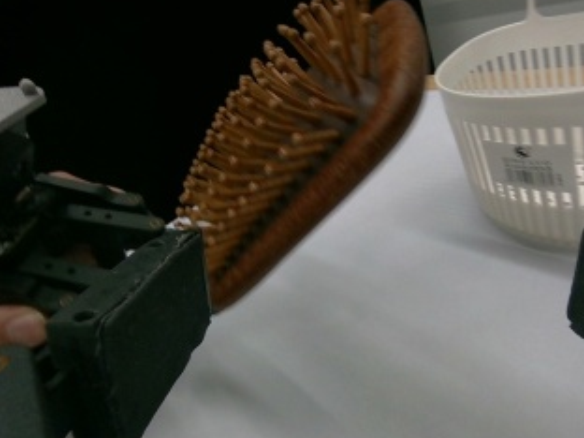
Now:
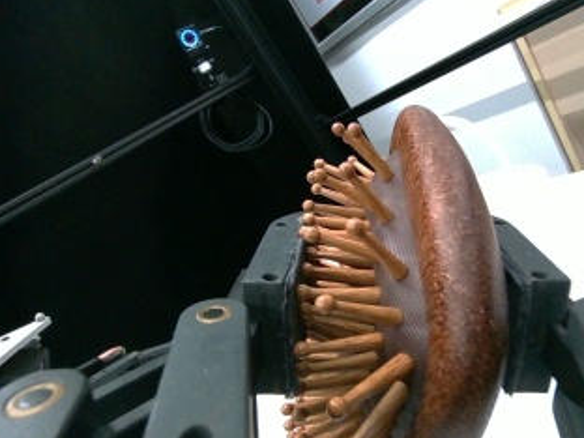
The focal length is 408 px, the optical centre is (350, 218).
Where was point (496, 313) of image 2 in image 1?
on the gripper
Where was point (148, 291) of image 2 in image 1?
[156, 117]
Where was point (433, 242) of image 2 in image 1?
moved
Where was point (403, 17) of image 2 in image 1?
out of view
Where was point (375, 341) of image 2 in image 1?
moved
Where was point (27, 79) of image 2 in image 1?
out of view
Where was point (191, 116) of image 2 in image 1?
out of view
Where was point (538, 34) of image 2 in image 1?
out of view
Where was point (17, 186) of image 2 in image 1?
out of view
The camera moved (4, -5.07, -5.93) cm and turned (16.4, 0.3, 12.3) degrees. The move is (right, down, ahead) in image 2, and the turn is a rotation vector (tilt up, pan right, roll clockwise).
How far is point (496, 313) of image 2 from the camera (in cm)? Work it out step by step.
Match in image 1: it moves with the camera, so can't triangulate
Depth by eye: about 7.0 cm
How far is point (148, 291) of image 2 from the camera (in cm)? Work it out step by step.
Match in image 1: (156, 117)
Lens distortion: small
With the camera's turn undone = (156, 117) rotated by (-16.4, -0.3, -12.3) degrees = (152, 278)
Parallax in y = 278 - 291 = -13 px
Pixels from centre = 278 - 218 = 60 px
Depth = (focal length * move down - pixels from centre * move ahead) / parallax = (408 * (-5.07) - 60 * (-5.93)) / (-13) = (-2068.56 - (-355.8)) / (-13) = -1712.76 / (-13) = 131.8 cm
